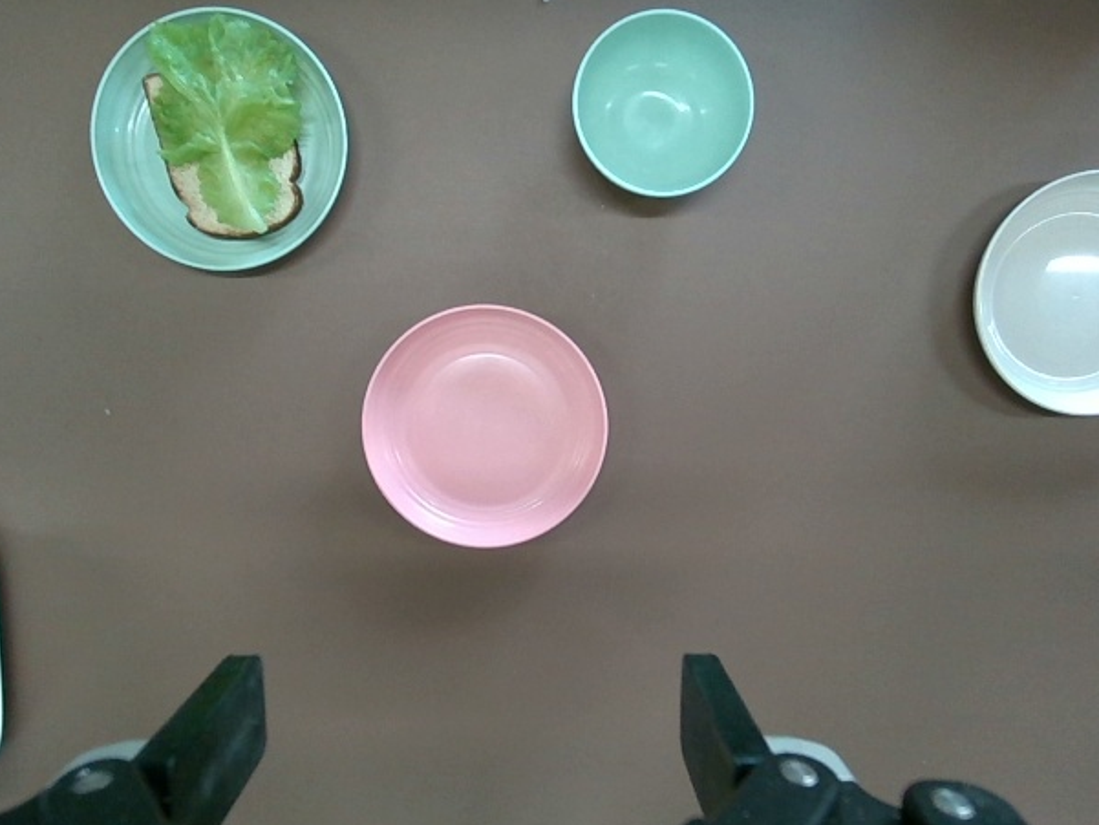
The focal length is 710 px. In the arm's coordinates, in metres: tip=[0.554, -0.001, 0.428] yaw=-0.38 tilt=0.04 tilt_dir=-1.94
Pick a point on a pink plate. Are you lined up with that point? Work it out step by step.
Pink plate: at (483, 405)
Where the gripper would land: (507, 411)
Offset right in the image ≈ -0.021 m
Offset up in the image ≈ 0.006 m
Image right, in the arm's axes = (cos(yaw), sin(yaw)) = (cos(-0.38), sin(-0.38)) = (0.929, -0.371)
Image up, in the arm's axes = (-sin(yaw), cos(yaw)) = (0.371, 0.929)
Move = offset right × image right + offset up × image up = -0.021 × (0.929, -0.371) + 0.006 × (0.371, 0.929) = (-0.017, 0.013) m
Goal = tip + move = (0.554, -0.001) + (-0.017, 0.013) = (0.537, 0.012) m
Length of the move = √((-0.017)² + 0.013²) = 0.021 m
Lined up (within 0.02 m)? 0.021 ≥ 0.02, so no
